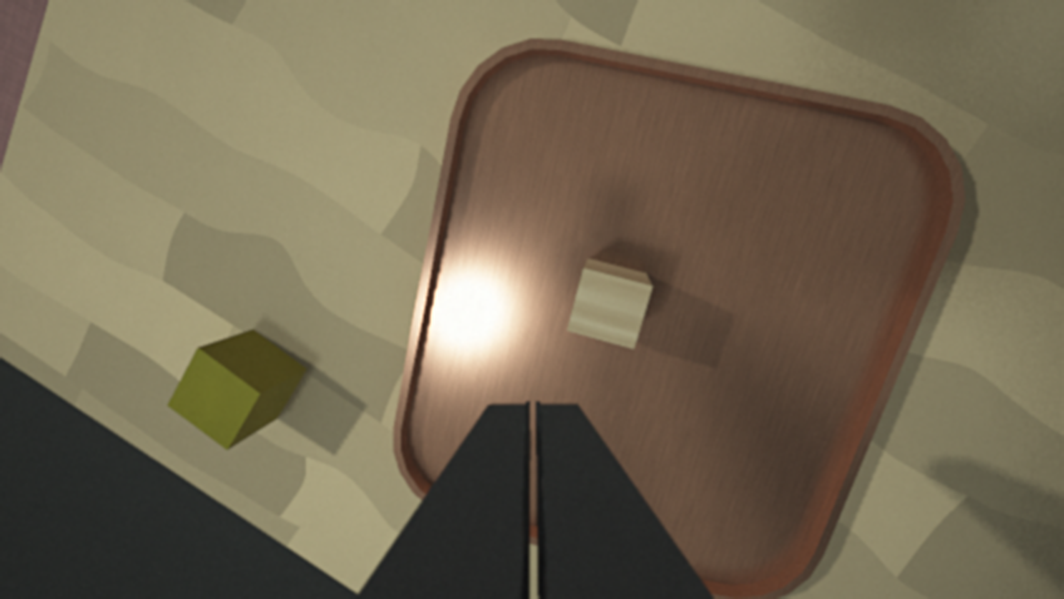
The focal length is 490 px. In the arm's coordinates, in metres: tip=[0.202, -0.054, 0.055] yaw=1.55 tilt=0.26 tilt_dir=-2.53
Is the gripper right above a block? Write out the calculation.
Block: pixel (610, 303)
Spot straight below the gripper: (575, 305)
Offset right in the image ≈ 0.013 m
Offset up in the image ≈ 0.001 m
Image right, in the arm's axes = (cos(yaw), sin(yaw)) = (cos(1.55), sin(1.55)) = (0.021, 1.000)
Image up, in the arm's axes = (-sin(yaw), cos(yaw)) = (-1.000, 0.021)
Move = offset right * image right + offset up * image up = 0.013 * (0.021, 1.000) + 0.001 * (-1.000, 0.021) = (-0.001, 0.013) m
New position = tip + move = (0.202, -0.054) + (-0.001, 0.013) = (0.201, -0.041) m
Length of the move = sqrt((-0.001)^2 + 0.013^2) = 0.013 m
Lined up (within 0.02 m)? 0.013 < 0.02, so yes
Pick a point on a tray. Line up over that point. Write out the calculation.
Tray: pixel (740, 268)
Spot straight below the gripper: (575, 305)
Offset right in the image ≈ 0.067 m
Offset up in the image ≈ 0.010 m
Image right, in the arm's axes = (cos(yaw), sin(yaw)) = (cos(1.55), sin(1.55)) = (0.021, 1.000)
Image up, in the arm's axes = (-sin(yaw), cos(yaw)) = (-1.000, 0.021)
Move = offset right * image right + offset up * image up = 0.067 * (0.021, 1.000) + 0.010 * (-1.000, 0.021) = (-0.009, 0.067) m
New position = tip + move = (0.202, -0.054) + (-0.009, 0.067) = (0.193, 0.013) m
Length of the move = sqrt((-0.009)^2 + 0.067^2) = 0.068 m
Already lined up (within 0.02 m)? 0.068 >= 0.02, so no
